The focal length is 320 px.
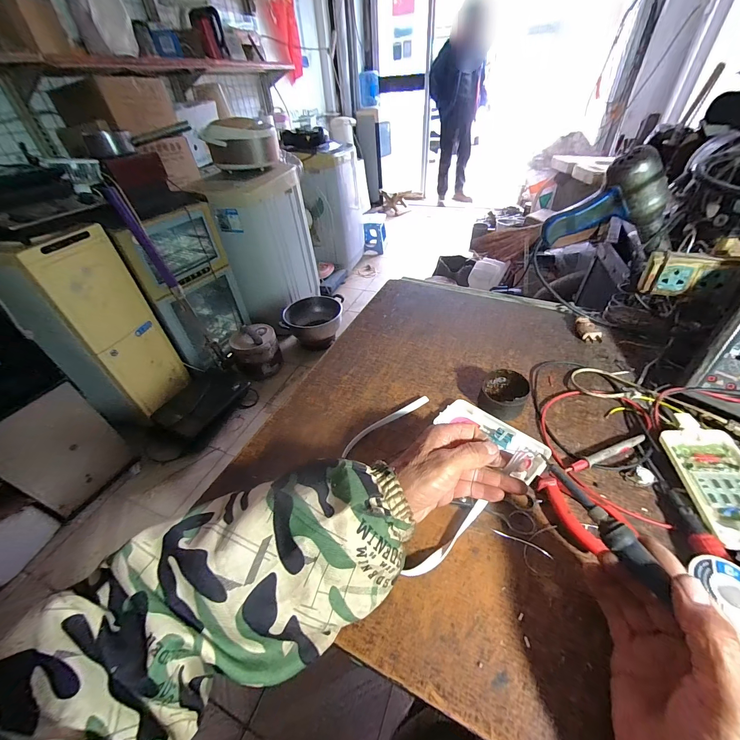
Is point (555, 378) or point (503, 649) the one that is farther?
point (555, 378)

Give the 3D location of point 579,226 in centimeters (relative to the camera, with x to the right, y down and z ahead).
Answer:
(31.7, -21.7, 48.6)

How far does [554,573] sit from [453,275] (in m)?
1.950

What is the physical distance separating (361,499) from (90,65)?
202.3 centimetres

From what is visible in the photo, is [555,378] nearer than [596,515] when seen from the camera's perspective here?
No

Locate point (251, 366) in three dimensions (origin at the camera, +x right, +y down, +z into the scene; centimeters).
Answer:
(-58.0, -1.5, 157.0)

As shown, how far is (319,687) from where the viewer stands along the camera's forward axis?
86.8cm

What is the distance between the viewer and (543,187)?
2226mm

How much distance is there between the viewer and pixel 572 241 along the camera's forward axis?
1.655 m

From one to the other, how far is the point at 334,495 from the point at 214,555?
98 millimetres

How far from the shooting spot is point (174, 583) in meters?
0.239

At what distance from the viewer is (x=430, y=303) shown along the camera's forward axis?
0.635m

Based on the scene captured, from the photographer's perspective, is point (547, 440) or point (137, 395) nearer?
point (547, 440)

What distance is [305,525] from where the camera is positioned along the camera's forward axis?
0.813ft

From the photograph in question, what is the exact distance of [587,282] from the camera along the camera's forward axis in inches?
39.87

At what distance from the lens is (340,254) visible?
229.5 centimetres

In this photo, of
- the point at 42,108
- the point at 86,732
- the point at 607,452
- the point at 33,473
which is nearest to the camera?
the point at 86,732

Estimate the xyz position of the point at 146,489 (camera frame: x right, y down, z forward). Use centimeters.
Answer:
(-85.8, 45.7, 123.2)

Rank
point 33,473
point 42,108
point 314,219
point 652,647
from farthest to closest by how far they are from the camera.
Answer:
point 314,219
point 42,108
point 33,473
point 652,647

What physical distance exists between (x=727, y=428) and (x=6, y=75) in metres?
2.032

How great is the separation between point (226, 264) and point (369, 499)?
1499 millimetres

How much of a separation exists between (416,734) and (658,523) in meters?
0.400

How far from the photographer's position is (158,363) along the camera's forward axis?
1.287m
